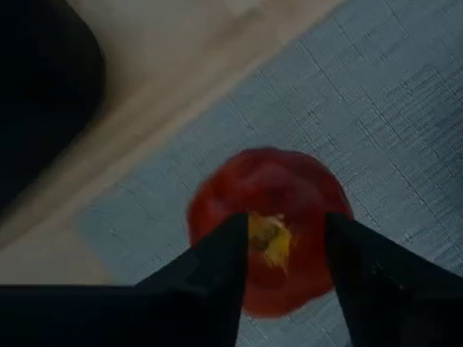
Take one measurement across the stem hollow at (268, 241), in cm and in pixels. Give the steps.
Physical size ≈ 1.7 cm
Opposite edges: (266, 264), (271, 216)
Size in the image = √((271 - 266)² + (264 - 216)²) = 48 px
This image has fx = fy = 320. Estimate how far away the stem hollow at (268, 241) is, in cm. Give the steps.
Depth = focal length × physical size / size in the image = 320 × 1.7 / 48 = 11.3 cm
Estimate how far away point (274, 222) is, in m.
0.117
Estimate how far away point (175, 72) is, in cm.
19.6
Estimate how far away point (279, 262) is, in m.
0.117
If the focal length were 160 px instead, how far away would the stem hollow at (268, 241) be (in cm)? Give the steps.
Depth = focal length × physical size / size in the image = 160 × 1.7 / 48 = 5.7 cm
